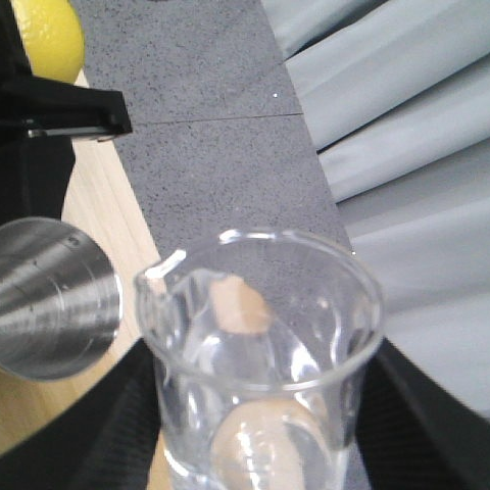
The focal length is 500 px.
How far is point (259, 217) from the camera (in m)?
0.50
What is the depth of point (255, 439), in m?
0.10
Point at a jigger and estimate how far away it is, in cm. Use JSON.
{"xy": [37, 310], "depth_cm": 14.9}
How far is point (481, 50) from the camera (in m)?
0.50
